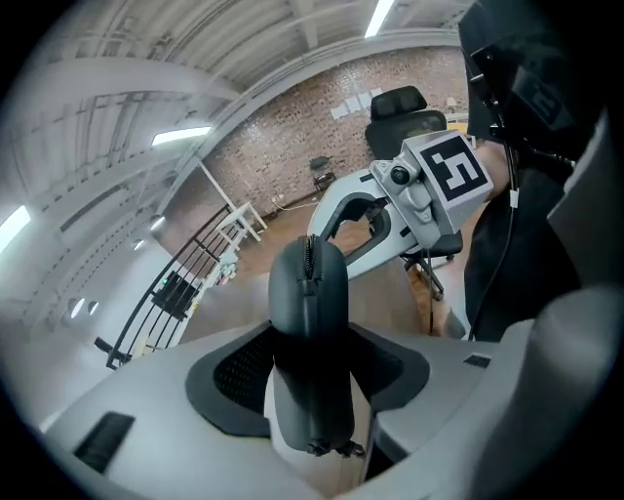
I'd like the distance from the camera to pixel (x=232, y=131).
It's about 106.3 inches away.
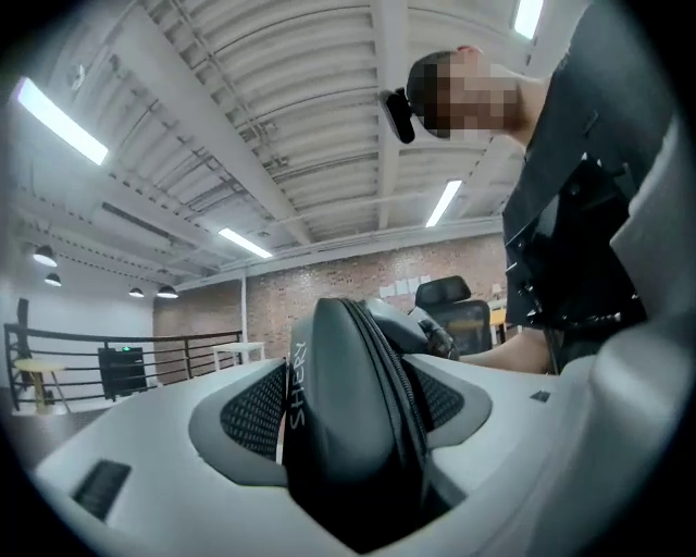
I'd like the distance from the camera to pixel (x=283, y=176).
It's about 79.2 inches away.
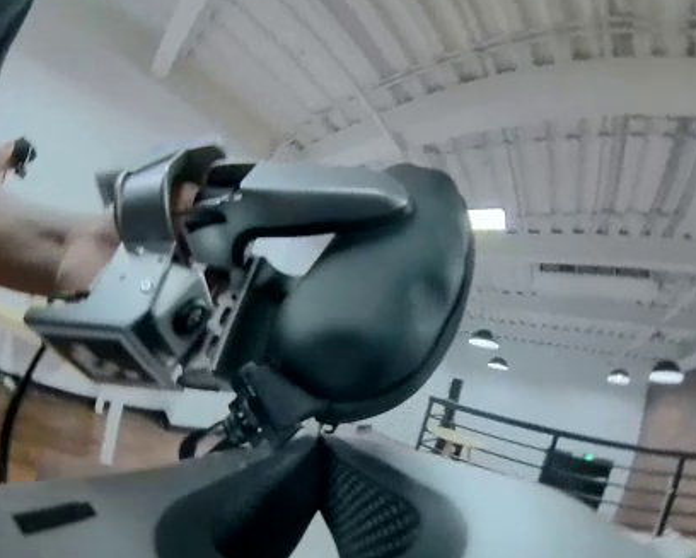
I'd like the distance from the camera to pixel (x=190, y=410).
It's about 75.9 inches away.
